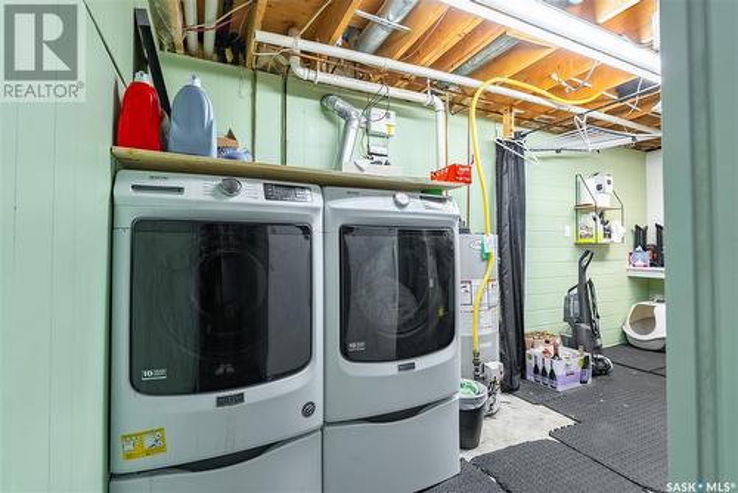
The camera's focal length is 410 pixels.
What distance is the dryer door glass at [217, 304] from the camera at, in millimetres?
1395 mm
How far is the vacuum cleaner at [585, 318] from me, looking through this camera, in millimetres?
3082 mm
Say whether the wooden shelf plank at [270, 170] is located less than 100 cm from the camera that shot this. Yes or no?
no
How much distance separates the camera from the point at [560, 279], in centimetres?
345.6 cm
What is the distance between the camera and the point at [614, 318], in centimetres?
384.2 cm
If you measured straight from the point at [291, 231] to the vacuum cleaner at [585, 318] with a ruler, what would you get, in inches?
100.9 in
